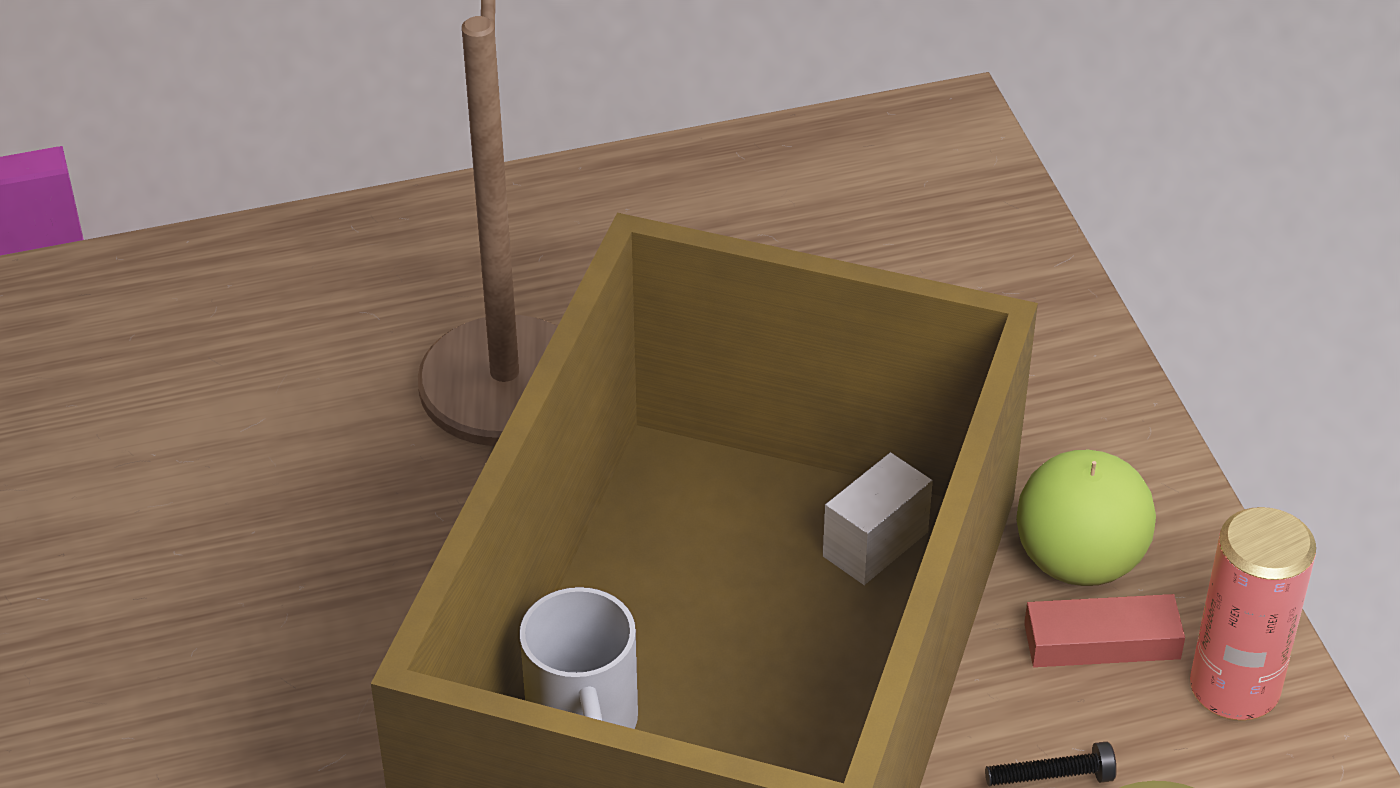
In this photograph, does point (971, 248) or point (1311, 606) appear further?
point (1311, 606)

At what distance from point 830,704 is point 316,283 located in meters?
0.498

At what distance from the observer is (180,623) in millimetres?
1589

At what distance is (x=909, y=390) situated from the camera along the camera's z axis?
1.600 m

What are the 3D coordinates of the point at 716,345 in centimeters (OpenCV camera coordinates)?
(1.0, -3.0, 162.6)

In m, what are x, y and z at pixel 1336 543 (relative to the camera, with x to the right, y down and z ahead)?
(0.645, 0.152, 2.671)

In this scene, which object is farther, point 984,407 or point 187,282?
point 187,282

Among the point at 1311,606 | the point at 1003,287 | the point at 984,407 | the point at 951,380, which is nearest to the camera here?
the point at 984,407

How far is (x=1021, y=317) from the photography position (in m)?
1.529

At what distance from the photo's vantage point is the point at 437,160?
3095mm

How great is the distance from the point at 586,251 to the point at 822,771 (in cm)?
47.0

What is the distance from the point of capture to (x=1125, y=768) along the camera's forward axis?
1.512m

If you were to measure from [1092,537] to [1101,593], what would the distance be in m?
0.062

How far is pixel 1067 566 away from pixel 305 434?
49.7cm

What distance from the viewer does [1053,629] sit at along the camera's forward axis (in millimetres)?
1557

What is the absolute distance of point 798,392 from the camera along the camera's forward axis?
1632 mm

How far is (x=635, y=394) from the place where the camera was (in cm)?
167.9
